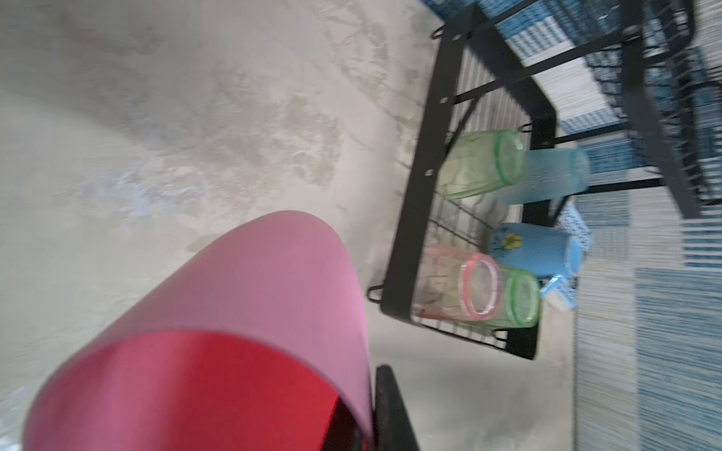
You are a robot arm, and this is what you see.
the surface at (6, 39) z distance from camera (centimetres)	21.5
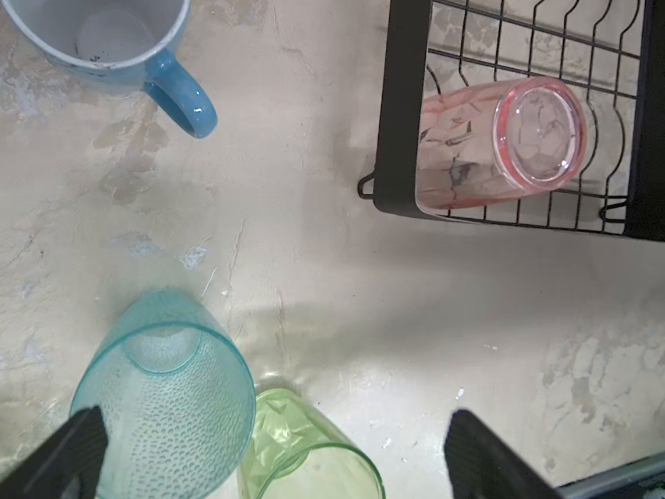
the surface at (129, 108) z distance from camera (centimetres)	24.4
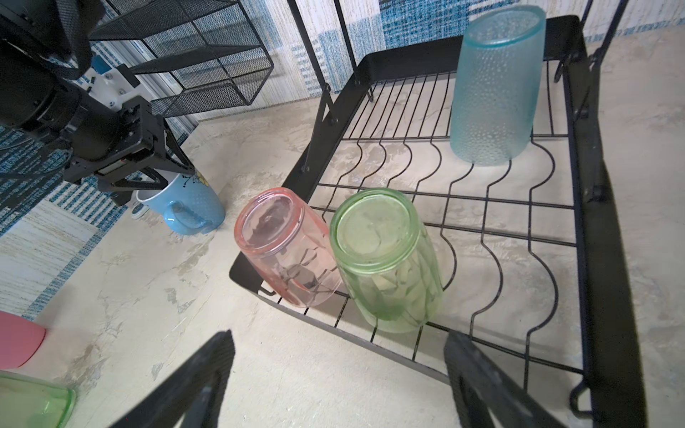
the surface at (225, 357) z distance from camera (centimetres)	9.1
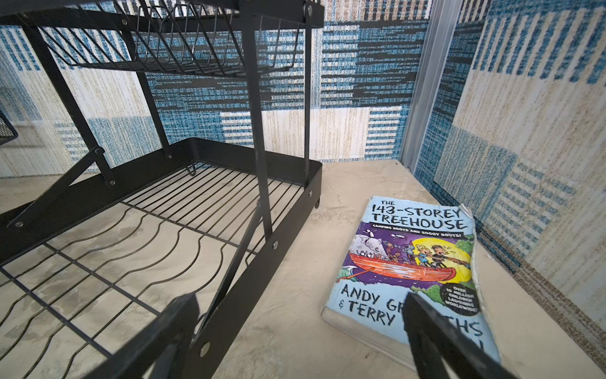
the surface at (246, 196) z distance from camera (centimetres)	37.6
